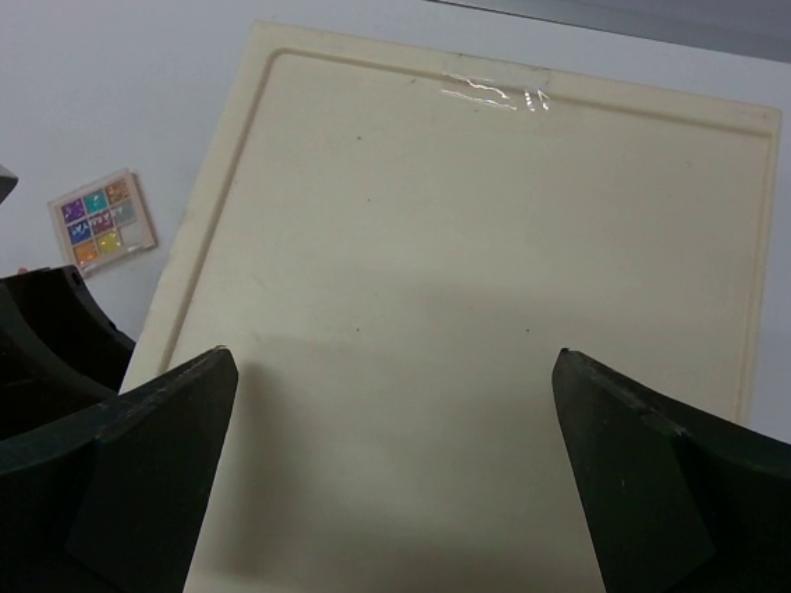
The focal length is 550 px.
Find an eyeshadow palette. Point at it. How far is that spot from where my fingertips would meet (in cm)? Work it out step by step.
Where the fingertips would meet: at (390, 361), depth ≈ 14.9 cm
Eyeshadow palette: at (103, 220), depth ≈ 43.4 cm
Ahead = object depth - fingertip depth = 43.4 - 14.9 = 28.5 cm
Right of the fingertips ≈ -22.8 cm
Down from the fingertips ≈ -7.2 cm
Straight-line distance = √(ahead² + right² + down²) = √(28.5² + (-22.8)² + (-7.2)²) = 37.2 cm
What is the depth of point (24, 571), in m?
0.068
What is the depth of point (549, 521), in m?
0.137
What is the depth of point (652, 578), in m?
0.091
